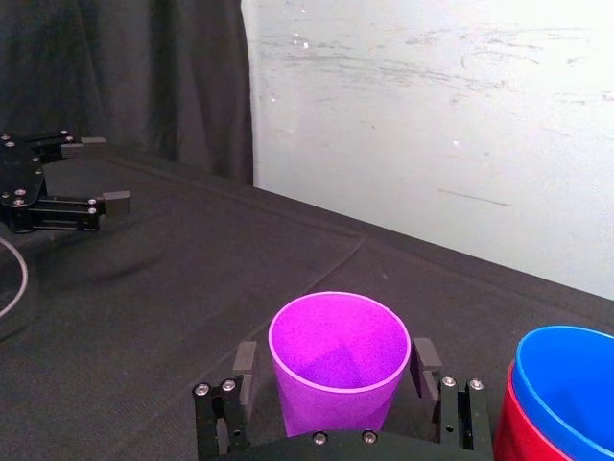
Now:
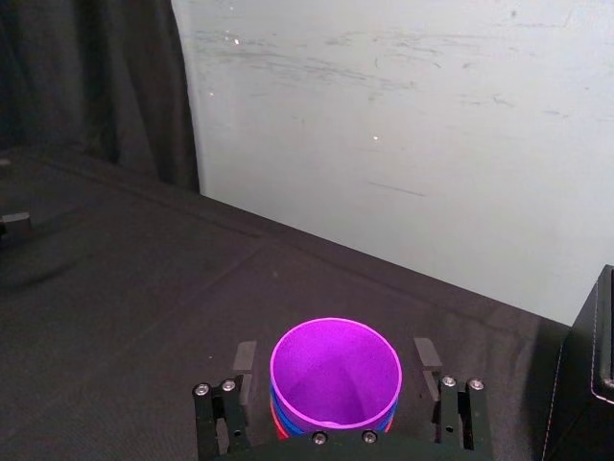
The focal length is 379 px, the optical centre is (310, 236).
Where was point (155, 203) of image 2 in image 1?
[232, 201]
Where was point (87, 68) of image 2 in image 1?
[155, 70]
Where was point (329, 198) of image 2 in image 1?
[397, 207]
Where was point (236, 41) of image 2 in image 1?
[305, 45]
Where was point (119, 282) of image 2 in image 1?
[211, 279]
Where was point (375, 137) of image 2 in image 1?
[455, 142]
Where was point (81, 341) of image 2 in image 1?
[181, 341]
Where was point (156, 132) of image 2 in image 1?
[216, 137]
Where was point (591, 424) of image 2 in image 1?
out of view
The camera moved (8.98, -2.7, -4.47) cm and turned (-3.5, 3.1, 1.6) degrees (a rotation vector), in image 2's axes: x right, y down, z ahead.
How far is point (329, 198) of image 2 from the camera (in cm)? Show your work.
In image 1: (397, 207)
Lens distortion: small
Corrected for the turn = (397, 207) rotated by (3.5, -3.1, -1.6) degrees = (375, 182)
Disparity in x = 375 - 329 = 46 px
Pixels from centre = 375 - 310 = 65 px
Depth = (focal length · move right - pixels from centre · move ahead) / disparity = (379 · 8.98 - 65 · (-4.47)) / 46 = (3403.42 - (-290.55)) / 46 = 3693.97 / 46 = 80.3 cm
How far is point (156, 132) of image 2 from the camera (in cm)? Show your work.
In image 1: (216, 137)
Lens distortion: small
Corrected for the turn = (216, 137) rotated by (3.5, -3.1, -1.6) degrees = (189, 113)
Disparity in x = 189 - 156 = 33 px
Pixels from centre = 189 - 310 = -121 px
Depth = (focal length · move right - pixels from centre · move ahead) / disparity = (379 · 8.98 - (-121) · (-4.47)) / 33 = (3403.42 - 540.87) / 33 = 2862.55 / 33 = 86.7 cm
